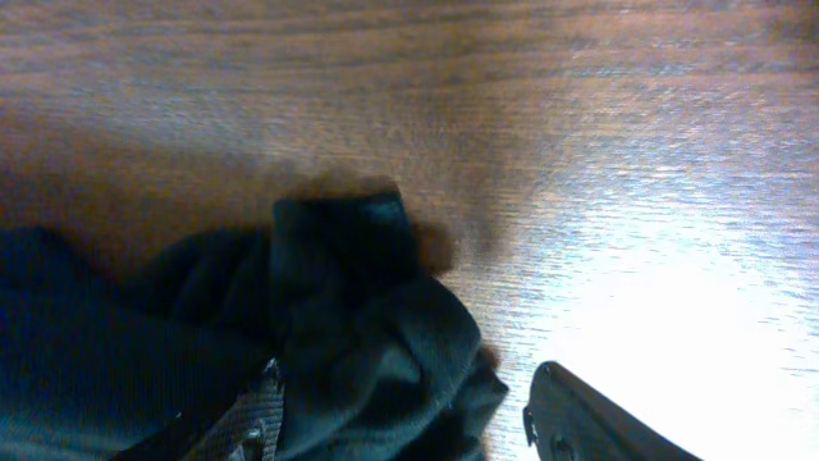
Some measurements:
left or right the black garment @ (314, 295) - left
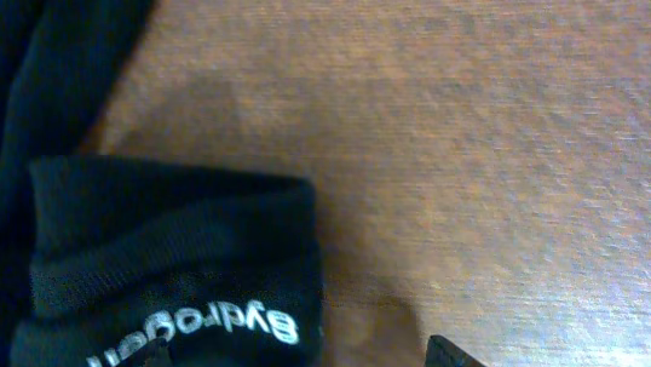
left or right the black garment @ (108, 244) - left
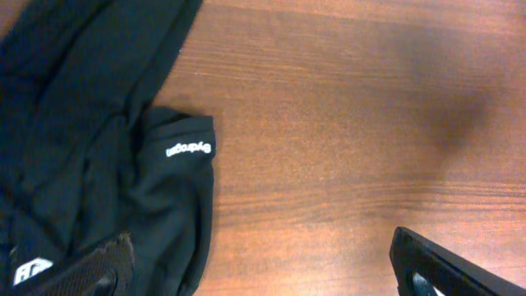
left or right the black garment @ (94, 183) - left
